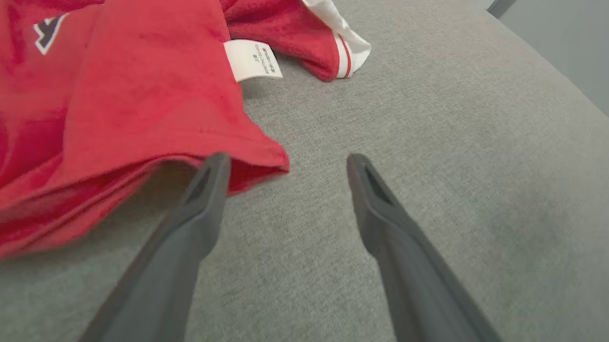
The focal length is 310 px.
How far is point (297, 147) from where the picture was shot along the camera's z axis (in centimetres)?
18.2

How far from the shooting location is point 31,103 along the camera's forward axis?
11.0 centimetres

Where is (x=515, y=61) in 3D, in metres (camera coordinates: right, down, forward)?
(0.243, -0.126, 0.348)

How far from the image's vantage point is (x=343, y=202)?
0.574ft

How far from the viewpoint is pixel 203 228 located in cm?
8.0

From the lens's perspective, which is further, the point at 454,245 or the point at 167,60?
the point at 454,245

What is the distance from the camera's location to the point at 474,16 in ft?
1.248

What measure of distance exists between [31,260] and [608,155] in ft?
1.547

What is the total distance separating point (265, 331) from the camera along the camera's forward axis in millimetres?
134

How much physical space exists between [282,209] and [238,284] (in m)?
0.041

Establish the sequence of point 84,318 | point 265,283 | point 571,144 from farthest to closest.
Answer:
point 571,144, point 265,283, point 84,318

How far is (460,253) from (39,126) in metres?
0.214

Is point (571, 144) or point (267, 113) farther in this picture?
point (571, 144)

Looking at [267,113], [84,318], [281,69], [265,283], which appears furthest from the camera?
[281,69]

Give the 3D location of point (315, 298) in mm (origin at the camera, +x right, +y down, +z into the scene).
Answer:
(5, 58, 147)

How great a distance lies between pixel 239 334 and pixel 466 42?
0.350 metres

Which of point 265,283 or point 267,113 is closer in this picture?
point 265,283

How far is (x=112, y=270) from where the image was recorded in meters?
0.125

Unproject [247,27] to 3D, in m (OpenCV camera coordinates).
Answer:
(-0.038, -0.095, 0.196)

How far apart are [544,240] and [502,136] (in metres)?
0.086

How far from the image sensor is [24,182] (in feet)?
0.340

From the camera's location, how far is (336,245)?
16.2 centimetres

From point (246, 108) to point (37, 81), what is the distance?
0.099 meters
